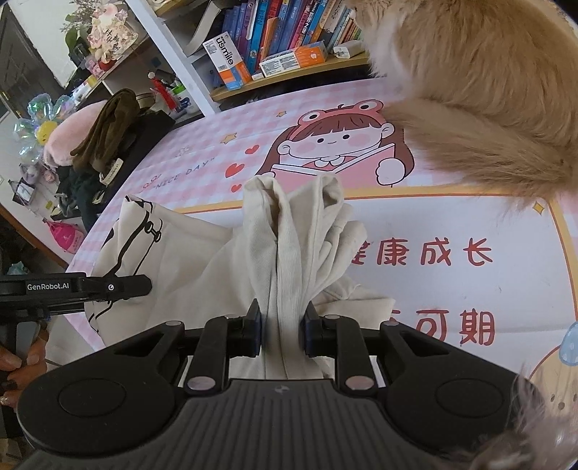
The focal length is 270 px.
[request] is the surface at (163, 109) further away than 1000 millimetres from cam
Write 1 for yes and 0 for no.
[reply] 0
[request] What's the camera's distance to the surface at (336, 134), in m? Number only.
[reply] 0.347
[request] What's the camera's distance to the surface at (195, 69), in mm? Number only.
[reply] 561
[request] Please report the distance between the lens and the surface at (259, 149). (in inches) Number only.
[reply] 15.8
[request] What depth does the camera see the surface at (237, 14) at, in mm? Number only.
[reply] 460
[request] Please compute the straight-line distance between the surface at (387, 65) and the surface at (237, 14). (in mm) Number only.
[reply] 406
